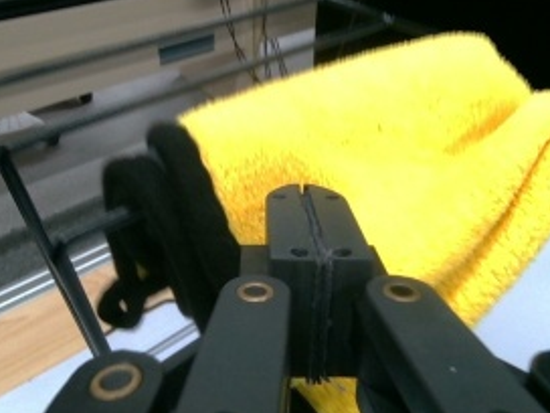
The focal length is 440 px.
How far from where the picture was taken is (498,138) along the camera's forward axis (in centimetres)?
14.8

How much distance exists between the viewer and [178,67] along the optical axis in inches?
57.73

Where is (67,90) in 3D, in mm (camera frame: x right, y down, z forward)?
(-617, -346, 1265)

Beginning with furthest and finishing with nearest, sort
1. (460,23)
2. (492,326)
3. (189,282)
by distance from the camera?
(460,23)
(492,326)
(189,282)

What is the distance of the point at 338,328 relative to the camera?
8.1 cm

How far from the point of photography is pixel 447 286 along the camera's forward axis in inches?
5.53

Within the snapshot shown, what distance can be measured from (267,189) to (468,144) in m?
0.079

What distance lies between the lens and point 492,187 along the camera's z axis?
0.138 m

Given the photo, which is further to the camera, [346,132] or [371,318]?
[346,132]

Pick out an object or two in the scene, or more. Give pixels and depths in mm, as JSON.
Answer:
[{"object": "yellow towel", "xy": [393, 167], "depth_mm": 151}]

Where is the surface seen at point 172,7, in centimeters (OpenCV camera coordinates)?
(-31.8, -61.9, 133.1)

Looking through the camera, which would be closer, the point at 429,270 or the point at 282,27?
the point at 429,270

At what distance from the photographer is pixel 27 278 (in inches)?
46.20

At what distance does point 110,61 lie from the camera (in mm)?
1301

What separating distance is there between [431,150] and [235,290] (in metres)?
0.111

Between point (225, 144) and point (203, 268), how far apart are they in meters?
0.036

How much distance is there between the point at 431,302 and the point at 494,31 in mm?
1367

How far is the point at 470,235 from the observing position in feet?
0.447
